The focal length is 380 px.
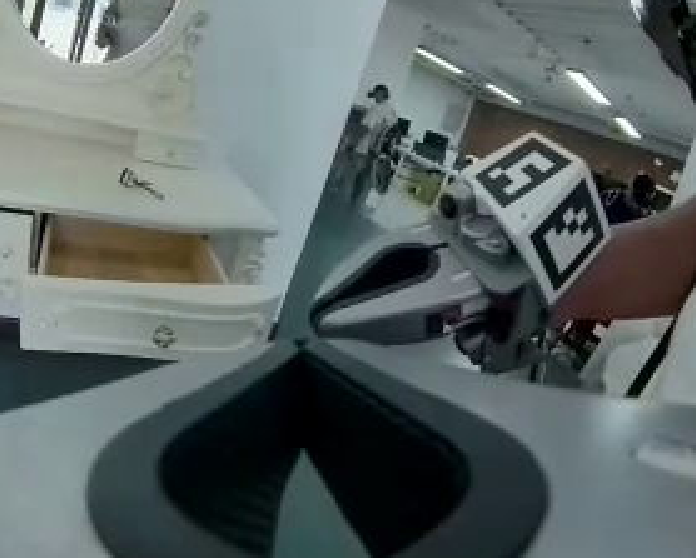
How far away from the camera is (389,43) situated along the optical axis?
151.65 inches

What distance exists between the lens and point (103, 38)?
714 millimetres

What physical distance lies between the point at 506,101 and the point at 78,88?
5.592 metres

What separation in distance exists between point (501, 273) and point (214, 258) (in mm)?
636

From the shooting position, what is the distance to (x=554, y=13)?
118.08 inches

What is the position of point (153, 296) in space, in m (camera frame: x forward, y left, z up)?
(0.533, 0.287, -0.038)

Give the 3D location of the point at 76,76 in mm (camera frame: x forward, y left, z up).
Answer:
(707, 692, 483)

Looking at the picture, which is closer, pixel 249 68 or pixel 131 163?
pixel 131 163

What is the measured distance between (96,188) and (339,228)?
9.589 ft

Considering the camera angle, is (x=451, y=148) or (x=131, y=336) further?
(x=451, y=148)

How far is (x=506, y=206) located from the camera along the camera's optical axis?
0.726ft

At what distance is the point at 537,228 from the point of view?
0.676ft

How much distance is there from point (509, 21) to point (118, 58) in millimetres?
4429

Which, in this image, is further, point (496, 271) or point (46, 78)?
point (46, 78)

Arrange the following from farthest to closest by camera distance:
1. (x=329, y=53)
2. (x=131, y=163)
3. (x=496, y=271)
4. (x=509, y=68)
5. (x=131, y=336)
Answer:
(x=509, y=68) > (x=329, y=53) > (x=131, y=163) > (x=131, y=336) > (x=496, y=271)

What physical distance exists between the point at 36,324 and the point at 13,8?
30.70 inches

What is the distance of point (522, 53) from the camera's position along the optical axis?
166.19 inches

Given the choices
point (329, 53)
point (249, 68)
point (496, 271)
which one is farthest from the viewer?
point (329, 53)

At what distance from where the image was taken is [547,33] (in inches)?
140.58

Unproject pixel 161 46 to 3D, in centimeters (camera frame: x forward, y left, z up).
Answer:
(79.7, 50.0, 60.9)

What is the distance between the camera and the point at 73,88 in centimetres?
71.9

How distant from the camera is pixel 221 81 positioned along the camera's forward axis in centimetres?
97.3

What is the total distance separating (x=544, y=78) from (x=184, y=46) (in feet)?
17.115
